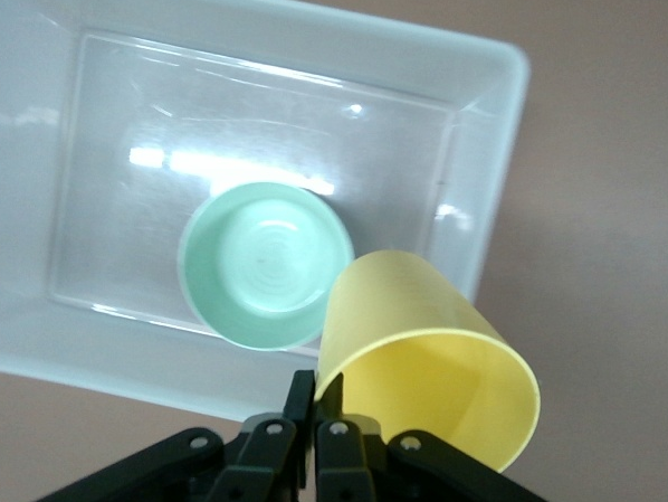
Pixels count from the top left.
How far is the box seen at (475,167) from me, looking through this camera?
about 28.2cm
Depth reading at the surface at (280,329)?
about 35.3cm
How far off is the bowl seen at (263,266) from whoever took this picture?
about 34.8cm
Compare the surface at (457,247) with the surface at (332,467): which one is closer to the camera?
the surface at (332,467)
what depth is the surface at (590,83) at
about 31.9cm
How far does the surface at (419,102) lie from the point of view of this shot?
about 32.5cm
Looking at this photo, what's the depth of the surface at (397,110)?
about 32.7cm
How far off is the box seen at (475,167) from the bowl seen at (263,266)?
about 17.7cm
